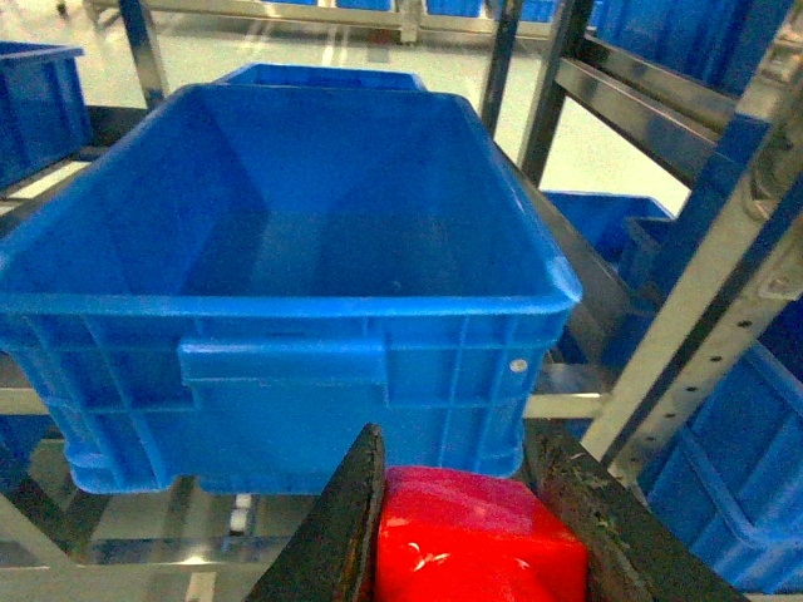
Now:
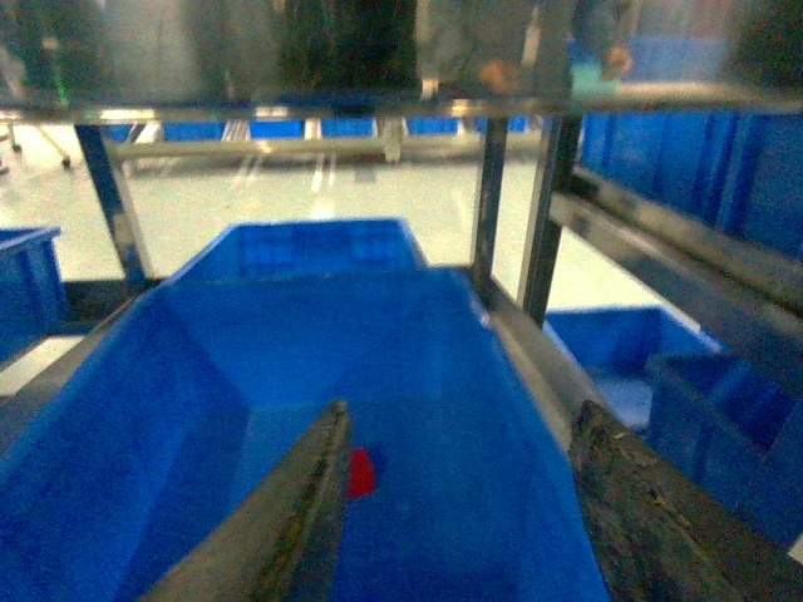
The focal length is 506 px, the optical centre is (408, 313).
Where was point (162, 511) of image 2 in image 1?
[198, 266]
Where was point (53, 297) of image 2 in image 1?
[78, 118]
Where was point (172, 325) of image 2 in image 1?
[205, 119]
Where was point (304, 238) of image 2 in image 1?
[319, 83]
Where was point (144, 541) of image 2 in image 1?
[186, 282]
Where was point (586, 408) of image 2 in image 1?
on the gripper
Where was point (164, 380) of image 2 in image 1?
[199, 163]
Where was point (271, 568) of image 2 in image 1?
on the gripper
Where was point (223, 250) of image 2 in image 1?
[243, 80]
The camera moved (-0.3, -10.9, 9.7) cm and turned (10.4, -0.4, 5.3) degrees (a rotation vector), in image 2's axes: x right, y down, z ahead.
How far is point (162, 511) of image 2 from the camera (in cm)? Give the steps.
Same point in image 1: (198, 266)
Lens distortion: small
With the camera's turn undone = (198, 266) rotated by (-10.4, 0.4, -5.3) degrees = (202, 377)
Parallax in y = 377 − 511 = -134 px
Pixels from centre = 377 − 313 = 64 px
Depth = (focal length × move down − pixels from centre × move ahead) / parallax = (506 × (-10.9) − 64 × 9.7) / (-134) = (-5515.4 − 620.8) / (-134) = -6136.2 / (-134) = 45.8 cm
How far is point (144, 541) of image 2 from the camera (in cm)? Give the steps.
Same point in image 1: (186, 282)
Lens distortion: small
With the camera's turn undone = (186, 282) rotated by (-10.4, 0.4, -5.3) degrees = (191, 395)
Parallax in y = 395 − 541 = -146 px
Pixels from centre = 395 − 313 = 82 px
Depth = (focal length × move down − pixels from centre × move ahead) / parallax = (506 × (-10.9) − 82 × 9.7) / (-146) = (-5515.4 − 795.4) / (-146) = -6310.8 / (-146) = 43.2 cm
